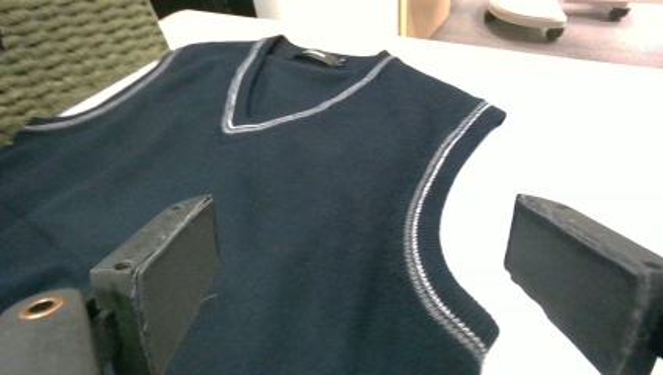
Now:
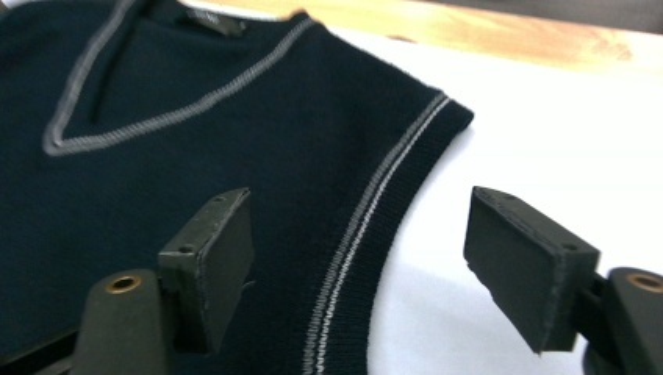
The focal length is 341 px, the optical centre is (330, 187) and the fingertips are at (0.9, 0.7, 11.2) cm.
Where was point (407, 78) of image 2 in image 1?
[460, 92]
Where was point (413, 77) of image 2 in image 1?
[464, 91]
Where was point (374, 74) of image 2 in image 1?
[437, 89]
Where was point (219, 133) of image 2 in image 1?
[335, 124]
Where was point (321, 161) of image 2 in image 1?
[404, 139]
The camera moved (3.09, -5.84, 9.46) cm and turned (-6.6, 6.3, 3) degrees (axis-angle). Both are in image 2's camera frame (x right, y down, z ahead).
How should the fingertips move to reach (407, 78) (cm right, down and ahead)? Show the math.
Match in image 1: (460, 92)
Lens distortion: small
With the camera's turn undone = (460, 92) rotated by (6.6, -6.3, -3) degrees = (417, 46)
Parallax in y = 46 - 78 = -32 px
Pixels from centre = 46 - 187 = -141 px
Depth = (focal length * move down - pixels from centre * move ahead) / parallax = (341 * (-5.84) - (-141) * 9.46) / (-32) = (-1991.44 - (-1333.86)) / (-32) = -657.58 / (-32) = 20.5 cm
Right of the camera = (x - centre x) * depth / focal length = (407 - 330) * 20.5 / 341 = 4.6 cm
Down from the camera = (y - centre y) * depth / focal length = (78 - 187) * 20.5 / 341 = -6.6 cm
Offset = (right, down, depth) - fingertips = (4.6, -6.6, 20.5) - (0.9, 0.7, 11.2) = (3.7, -7.3, 9.3) cm
If I closed now, would that point be between the fingertips? no
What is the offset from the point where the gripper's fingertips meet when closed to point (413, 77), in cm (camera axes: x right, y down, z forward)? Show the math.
Match in image 1: (464, 91)
Lens distortion: small
With the camera's turn undone = (464, 91) rotated by (6.6, -6.3, -3) degrees = (421, 45)
Parallax in y = 45 - 77 = -32 px
Pixels from centre = 45 - 187 = -142 px
Depth = (focal length * move down - pixels from centre * move ahead) / parallax = (341 * (-5.84) - (-142) * 9.46) / (-32) = (-1991.44 - (-1343.32)) / (-32) = -648.12 / (-32) = 20.3 cm
Right of the camera = (x - centre x) * depth / focal length = (413 - 330) * 20.3 / 341 = 4.9 cm
Down from the camera = (y - centre y) * depth / focal length = (77 - 187) * 20.3 / 341 = -6.5 cm
Offset = (right, down, depth) - fingertips = (4.9, -6.5, 20.3) - (0.9, 0.7, 11.2) = (4.0, -7.2, 9.1) cm
If I closed now, would that point be between the fingertips? no
